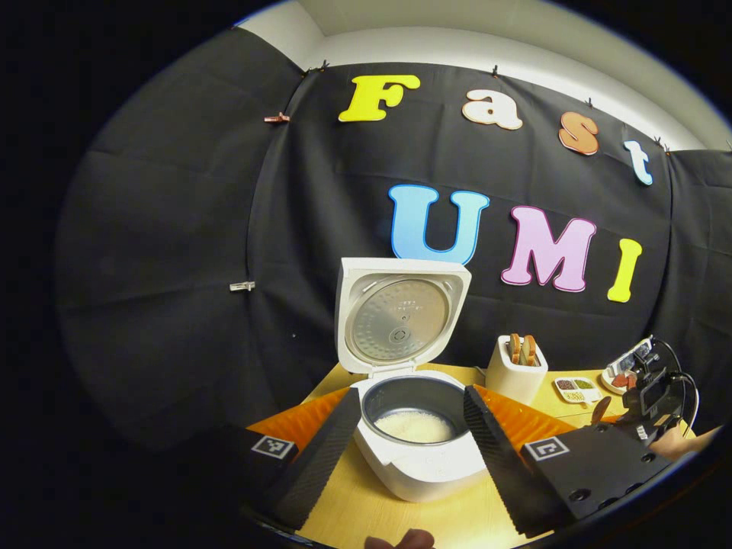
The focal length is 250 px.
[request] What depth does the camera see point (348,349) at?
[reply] 15.9 inches.
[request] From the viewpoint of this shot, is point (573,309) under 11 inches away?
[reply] No.
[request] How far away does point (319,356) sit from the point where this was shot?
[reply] 35.5 inches.
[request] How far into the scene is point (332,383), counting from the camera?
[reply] 24.6 inches.
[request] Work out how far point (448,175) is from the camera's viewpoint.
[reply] 27.9 inches.
